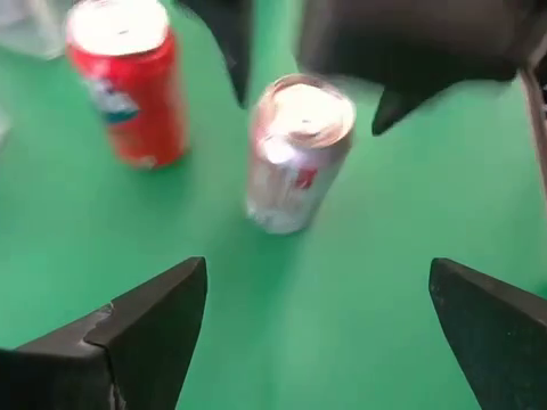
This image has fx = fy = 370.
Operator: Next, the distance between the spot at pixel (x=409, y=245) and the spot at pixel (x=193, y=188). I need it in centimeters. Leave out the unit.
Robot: 19.3
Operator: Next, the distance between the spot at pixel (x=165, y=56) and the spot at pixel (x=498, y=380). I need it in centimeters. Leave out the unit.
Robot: 23.0
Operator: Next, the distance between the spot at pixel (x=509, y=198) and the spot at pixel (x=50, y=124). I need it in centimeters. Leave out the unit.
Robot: 43.2
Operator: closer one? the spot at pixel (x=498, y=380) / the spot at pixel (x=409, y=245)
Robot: spot at pixel (x=498, y=380)
